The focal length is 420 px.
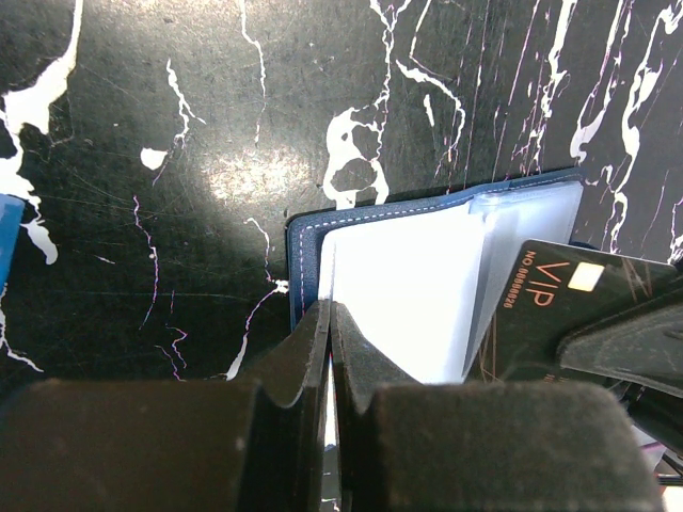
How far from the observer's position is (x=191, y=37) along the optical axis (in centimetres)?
9.9

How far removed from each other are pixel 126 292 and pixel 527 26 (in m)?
0.16

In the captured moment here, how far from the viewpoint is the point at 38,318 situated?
0.11 meters

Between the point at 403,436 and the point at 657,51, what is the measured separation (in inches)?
9.91

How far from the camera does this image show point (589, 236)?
236 millimetres

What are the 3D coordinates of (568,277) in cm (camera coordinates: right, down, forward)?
(8.7, 0.7, 15.4)

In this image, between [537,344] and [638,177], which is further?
[638,177]

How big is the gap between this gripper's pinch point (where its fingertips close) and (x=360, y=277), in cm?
1.7

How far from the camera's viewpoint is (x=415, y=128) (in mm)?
144

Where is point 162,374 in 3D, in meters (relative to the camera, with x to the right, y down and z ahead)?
(-0.054, 0.036, 0.131)

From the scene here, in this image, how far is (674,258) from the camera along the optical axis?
0.32 meters

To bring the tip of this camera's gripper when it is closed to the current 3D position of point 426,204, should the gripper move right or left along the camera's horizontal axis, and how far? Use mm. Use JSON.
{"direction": "right", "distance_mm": 37}

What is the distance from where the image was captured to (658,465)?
0.61m

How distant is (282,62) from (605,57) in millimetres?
153

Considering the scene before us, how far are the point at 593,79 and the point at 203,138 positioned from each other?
173mm

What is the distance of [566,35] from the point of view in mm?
163

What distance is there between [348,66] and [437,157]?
50 millimetres

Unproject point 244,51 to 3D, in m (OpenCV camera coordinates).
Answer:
(-0.023, -0.053, 0.106)

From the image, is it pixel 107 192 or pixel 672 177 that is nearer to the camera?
pixel 107 192

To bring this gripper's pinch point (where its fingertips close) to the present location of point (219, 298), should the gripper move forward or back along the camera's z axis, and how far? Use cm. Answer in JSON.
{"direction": "back", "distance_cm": 1.9}

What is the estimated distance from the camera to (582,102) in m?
0.18

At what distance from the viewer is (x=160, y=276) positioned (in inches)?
4.65

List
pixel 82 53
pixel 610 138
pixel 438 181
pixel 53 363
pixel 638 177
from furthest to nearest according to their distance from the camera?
pixel 638 177 > pixel 610 138 > pixel 438 181 > pixel 53 363 > pixel 82 53

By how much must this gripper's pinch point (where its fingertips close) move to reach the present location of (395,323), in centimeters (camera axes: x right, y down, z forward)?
(2.7, 0.8, 2.1)

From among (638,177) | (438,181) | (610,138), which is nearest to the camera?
(438,181)

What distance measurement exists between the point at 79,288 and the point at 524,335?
0.16 m
